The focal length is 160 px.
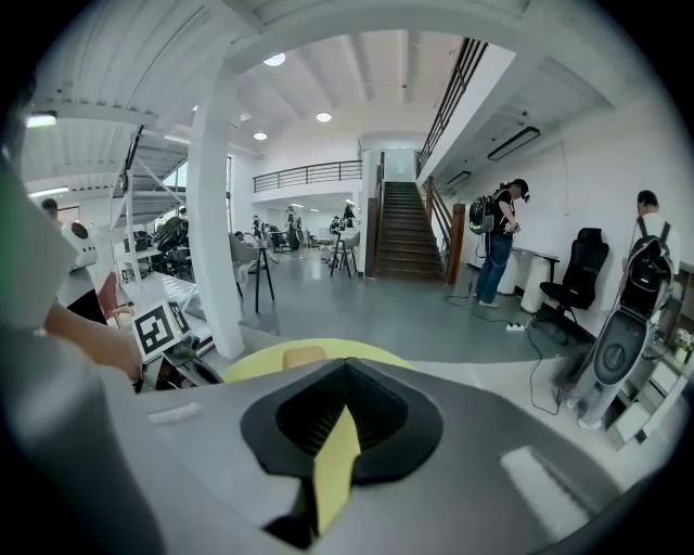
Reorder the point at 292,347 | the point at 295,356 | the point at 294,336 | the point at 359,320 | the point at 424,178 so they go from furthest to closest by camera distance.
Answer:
the point at 424,178 > the point at 359,320 > the point at 294,336 > the point at 292,347 > the point at 295,356

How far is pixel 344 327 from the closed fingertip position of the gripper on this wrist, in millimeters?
1293

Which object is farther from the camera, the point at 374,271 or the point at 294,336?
the point at 374,271

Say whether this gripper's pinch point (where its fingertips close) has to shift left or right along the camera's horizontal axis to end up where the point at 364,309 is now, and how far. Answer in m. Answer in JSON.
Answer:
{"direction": "right", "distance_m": 0.190}

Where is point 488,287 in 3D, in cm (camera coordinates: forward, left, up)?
(170.0, -179.2, -11.0)

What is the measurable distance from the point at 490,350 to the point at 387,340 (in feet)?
2.707

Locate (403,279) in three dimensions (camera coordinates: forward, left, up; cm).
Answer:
(263.2, -94.2, -0.1)

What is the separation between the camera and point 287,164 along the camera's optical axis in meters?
6.076

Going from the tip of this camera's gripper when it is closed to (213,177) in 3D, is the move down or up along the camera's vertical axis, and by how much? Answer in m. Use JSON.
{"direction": "up", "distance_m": 0.798}

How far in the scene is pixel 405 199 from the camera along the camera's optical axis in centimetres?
447.2

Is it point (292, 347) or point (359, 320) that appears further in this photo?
point (359, 320)

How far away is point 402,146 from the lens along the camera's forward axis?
5.943m

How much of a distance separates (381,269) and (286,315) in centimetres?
184.1

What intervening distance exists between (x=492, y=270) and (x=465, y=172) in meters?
2.569

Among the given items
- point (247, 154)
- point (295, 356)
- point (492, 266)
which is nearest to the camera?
point (295, 356)

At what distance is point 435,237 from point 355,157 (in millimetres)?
4970

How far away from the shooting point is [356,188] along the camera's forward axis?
588.4 centimetres

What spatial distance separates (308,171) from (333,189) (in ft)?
4.507

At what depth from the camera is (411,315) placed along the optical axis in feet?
5.029

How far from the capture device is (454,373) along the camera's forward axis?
81.1cm

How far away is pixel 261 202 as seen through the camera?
6771 mm

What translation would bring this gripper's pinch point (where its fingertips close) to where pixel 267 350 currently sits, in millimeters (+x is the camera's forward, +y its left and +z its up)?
(360, 246, -174)

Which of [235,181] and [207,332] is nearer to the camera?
[207,332]

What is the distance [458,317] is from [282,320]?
1724mm

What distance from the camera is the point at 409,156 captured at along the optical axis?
19.767 feet

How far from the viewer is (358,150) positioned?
18.736ft

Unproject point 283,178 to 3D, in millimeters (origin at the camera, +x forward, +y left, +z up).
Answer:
(6230, 2762, 4396)
